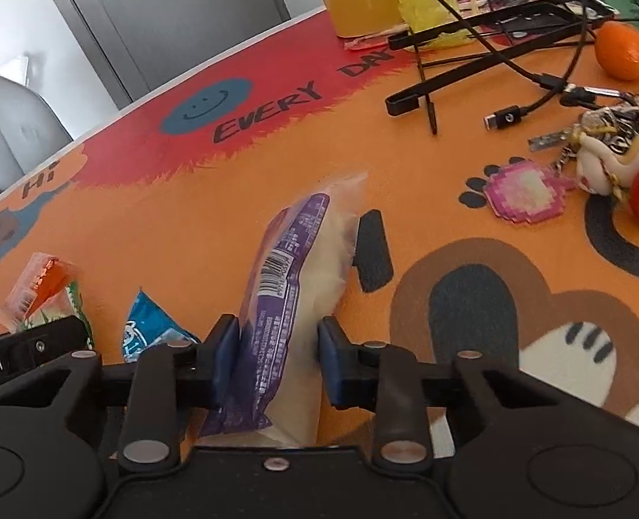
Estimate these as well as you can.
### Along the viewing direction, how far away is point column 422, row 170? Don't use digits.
nine inches

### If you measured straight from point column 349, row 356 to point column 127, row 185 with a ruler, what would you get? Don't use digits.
eleven inches

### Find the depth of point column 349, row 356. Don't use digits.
four inches

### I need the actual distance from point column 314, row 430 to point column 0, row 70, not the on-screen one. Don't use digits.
seventy-six inches

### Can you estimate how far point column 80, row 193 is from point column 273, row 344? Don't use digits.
twelve inches

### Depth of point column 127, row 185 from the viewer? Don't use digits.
thirteen inches

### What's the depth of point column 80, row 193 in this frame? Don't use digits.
fourteen inches

